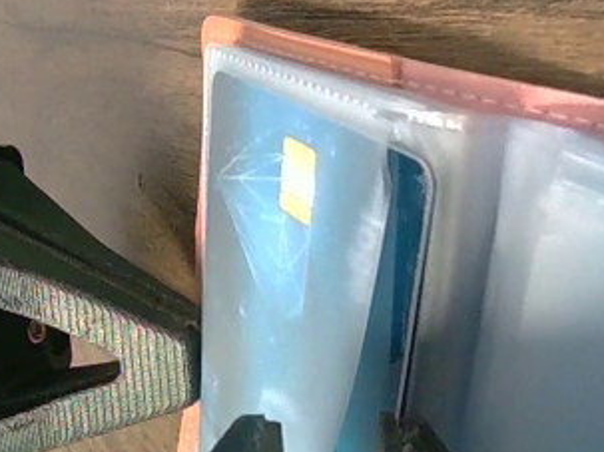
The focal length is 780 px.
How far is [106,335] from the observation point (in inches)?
5.78

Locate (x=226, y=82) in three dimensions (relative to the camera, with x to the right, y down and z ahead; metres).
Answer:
(-0.012, -0.023, 0.123)

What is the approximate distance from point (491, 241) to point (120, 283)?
3.42 inches

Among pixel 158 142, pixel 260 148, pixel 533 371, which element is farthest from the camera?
pixel 158 142

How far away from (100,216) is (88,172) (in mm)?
16

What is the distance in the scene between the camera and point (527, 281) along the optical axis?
0.084 m

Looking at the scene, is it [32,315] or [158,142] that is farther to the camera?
[158,142]

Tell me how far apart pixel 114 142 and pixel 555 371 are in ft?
0.510

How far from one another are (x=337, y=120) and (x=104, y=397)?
0.081 meters

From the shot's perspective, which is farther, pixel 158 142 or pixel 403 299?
pixel 158 142

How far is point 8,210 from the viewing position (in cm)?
16.6

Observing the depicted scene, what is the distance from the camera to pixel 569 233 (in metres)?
0.079

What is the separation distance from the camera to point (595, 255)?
0.077 m

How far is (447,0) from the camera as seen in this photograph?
0.099m

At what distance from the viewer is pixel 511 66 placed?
0.091 metres

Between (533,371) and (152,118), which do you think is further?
(152,118)

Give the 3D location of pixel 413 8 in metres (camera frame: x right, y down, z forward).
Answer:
(0.015, -0.030, 0.105)

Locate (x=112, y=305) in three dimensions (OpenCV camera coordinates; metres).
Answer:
(-0.035, 0.015, 0.146)

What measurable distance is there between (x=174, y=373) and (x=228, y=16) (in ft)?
0.223

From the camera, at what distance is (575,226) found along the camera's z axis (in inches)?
3.08

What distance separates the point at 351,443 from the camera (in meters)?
0.102

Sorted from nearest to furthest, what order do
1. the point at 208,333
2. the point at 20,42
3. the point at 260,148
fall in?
the point at 260,148 < the point at 208,333 < the point at 20,42

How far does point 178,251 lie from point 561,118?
0.113m
